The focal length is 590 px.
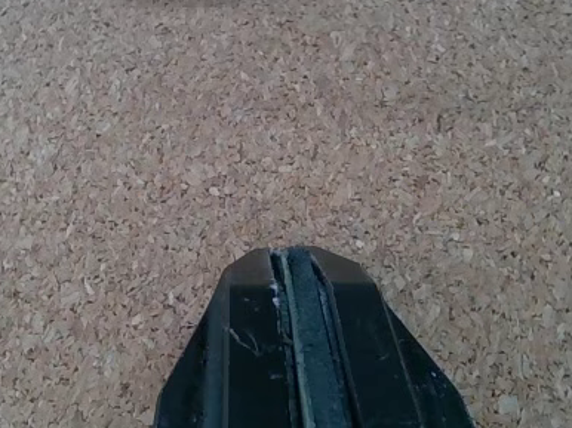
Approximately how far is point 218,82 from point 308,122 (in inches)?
0.90

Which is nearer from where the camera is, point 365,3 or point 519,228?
point 519,228

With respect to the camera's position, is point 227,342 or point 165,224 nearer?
point 227,342

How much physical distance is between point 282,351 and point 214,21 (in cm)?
9.4

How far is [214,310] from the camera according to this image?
3.01 inches

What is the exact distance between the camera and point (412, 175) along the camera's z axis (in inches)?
4.53

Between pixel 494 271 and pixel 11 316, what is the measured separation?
0.089 meters

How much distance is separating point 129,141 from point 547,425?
3.69 inches

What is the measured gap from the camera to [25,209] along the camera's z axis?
0.383 feet

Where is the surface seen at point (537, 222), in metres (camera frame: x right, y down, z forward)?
(0.045, 0.002, 0.110)

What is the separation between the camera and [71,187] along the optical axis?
11.8 centimetres

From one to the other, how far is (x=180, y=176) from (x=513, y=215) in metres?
0.064

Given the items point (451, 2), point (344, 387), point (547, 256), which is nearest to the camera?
point (344, 387)

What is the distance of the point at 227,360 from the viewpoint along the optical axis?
0.211 feet

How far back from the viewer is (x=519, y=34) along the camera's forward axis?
12.8 cm

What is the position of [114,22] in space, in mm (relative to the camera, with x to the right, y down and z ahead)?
(-42, -46, 138)

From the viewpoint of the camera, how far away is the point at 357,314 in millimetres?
73

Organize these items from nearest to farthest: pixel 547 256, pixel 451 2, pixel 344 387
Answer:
pixel 344 387 → pixel 547 256 → pixel 451 2

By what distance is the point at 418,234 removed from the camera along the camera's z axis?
0.110 metres

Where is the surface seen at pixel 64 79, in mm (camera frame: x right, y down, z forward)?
(-52, -31, 132)

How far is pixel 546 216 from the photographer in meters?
0.110

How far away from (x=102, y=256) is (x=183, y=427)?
5.7cm

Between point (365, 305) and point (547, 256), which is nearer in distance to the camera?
point (365, 305)
